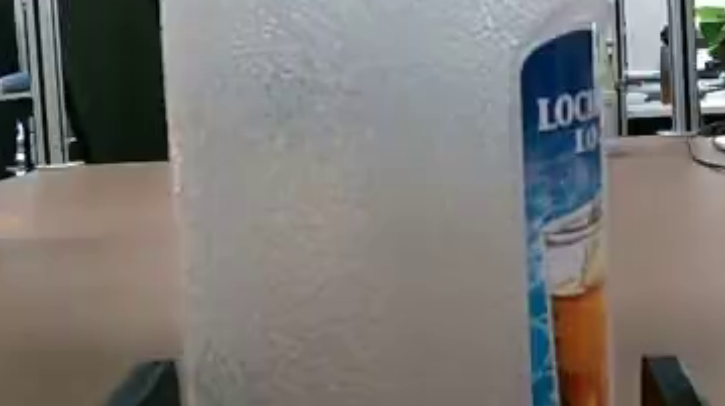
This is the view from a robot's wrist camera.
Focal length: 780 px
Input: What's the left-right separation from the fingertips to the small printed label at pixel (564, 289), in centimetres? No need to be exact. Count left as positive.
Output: -3
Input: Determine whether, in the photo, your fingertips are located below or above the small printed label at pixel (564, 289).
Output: below
